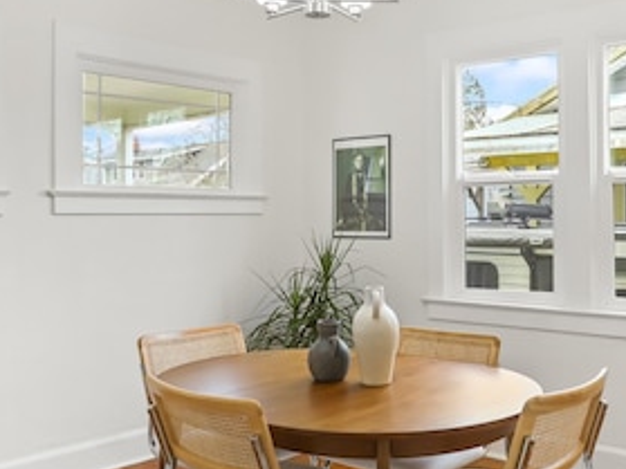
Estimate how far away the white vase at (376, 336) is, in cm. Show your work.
Edge pixels: (376, 286), (376, 387)
Real size ≈ 32.5 cm
Size in pixels = 387 − 286 = 101 px
Focal length ≈ 770 px
Depth = focal length × real size / size in pixels = 770 × 32.5 / 101 = 247.8 cm
